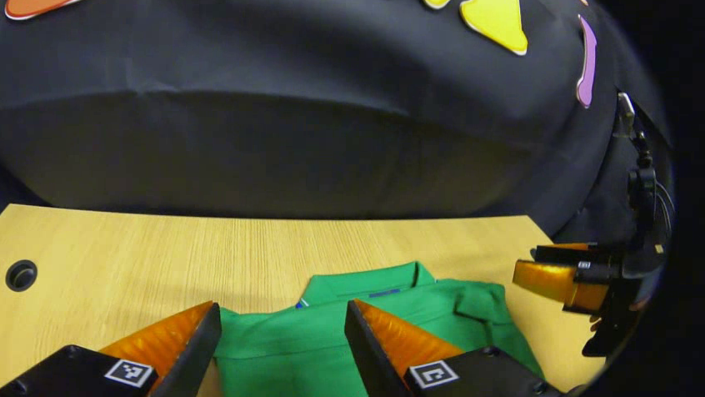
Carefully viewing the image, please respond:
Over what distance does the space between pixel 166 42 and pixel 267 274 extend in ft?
0.955

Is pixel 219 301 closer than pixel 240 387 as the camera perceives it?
No

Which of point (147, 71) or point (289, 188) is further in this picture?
point (289, 188)

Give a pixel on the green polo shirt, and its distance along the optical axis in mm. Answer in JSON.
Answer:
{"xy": [301, 389], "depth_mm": 151}

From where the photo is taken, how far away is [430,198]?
0.405m

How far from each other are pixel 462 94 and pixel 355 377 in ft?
1.198

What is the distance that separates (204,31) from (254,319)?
312 mm

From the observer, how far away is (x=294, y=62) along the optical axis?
0.741ft

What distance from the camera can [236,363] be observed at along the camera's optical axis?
0.496ft

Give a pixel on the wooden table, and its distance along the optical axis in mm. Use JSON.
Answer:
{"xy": [134, 264], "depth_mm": 199}

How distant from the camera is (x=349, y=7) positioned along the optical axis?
0.206 meters

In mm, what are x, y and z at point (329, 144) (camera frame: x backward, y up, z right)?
(-294, 69, -24)

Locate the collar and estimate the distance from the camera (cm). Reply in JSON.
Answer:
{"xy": [380, 283], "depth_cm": 28.1}

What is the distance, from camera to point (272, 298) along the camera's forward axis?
0.233 meters

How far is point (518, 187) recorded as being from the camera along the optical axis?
48.0cm

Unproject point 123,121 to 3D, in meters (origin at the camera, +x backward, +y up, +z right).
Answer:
(-0.189, 0.096, -0.231)

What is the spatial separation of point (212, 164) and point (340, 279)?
0.200 m

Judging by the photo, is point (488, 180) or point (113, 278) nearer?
point (113, 278)

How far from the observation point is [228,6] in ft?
0.551

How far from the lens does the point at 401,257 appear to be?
1.103 ft
